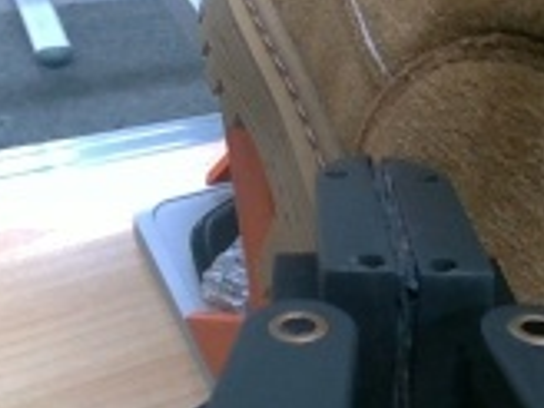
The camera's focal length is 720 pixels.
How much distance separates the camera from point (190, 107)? The camera is 142.2 cm from point (190, 107).
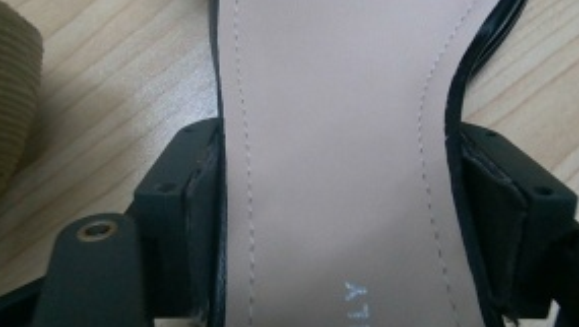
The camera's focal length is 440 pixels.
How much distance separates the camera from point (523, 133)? The camera is 11.9 cm from point (523, 133).
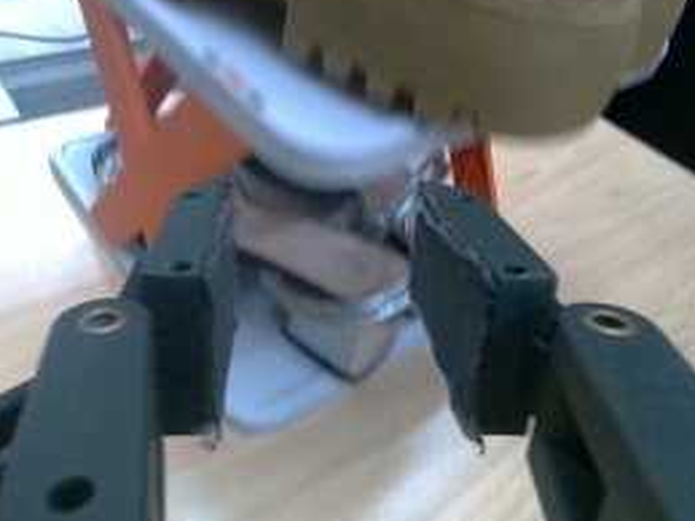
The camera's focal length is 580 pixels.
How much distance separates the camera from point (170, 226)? The camera is 9.0 cm from point (170, 226).
